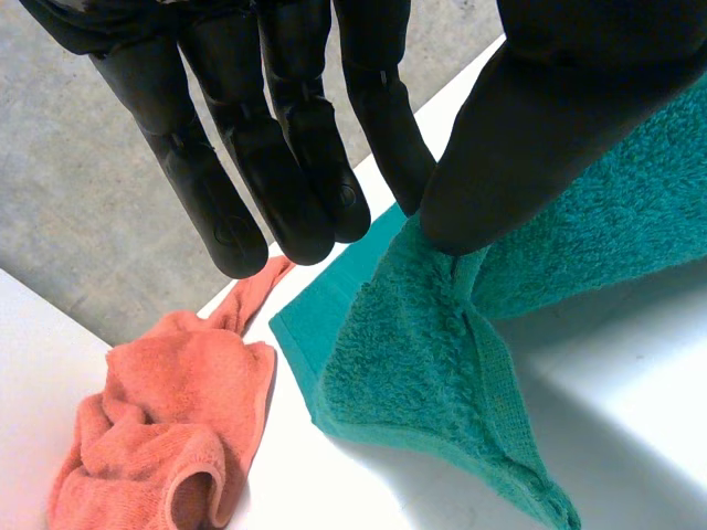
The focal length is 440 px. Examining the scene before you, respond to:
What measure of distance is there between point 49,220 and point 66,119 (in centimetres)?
14.1

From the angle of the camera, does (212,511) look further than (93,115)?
No

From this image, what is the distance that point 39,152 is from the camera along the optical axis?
1.889ft

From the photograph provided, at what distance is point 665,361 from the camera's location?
0.604ft

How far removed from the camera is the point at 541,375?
0.691ft

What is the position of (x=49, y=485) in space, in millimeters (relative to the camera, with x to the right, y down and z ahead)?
(-288, 205, 406)

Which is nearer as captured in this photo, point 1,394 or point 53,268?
point 1,394

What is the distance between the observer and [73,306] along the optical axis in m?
0.646

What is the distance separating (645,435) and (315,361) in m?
0.232

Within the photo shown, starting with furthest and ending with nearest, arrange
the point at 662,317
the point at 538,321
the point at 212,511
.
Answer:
1. the point at 212,511
2. the point at 538,321
3. the point at 662,317

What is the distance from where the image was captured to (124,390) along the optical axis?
43.1 cm

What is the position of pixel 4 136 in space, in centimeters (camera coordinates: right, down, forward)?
(-45.5, -17.2, 55.9)

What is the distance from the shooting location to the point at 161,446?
1.131 feet

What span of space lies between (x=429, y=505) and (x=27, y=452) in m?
0.416

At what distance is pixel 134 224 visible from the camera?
0.638 metres

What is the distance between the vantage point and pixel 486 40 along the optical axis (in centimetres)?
71.3

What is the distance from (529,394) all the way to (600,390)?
0.100 ft

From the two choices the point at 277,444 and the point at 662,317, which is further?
the point at 277,444

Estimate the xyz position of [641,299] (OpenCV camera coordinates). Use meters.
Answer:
(0.138, 0.015, 0.208)

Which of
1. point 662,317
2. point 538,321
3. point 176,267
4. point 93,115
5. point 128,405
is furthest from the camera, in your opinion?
point 176,267

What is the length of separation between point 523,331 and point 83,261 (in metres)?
0.632

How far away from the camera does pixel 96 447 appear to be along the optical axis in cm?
36.6

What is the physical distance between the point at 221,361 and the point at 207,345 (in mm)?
32
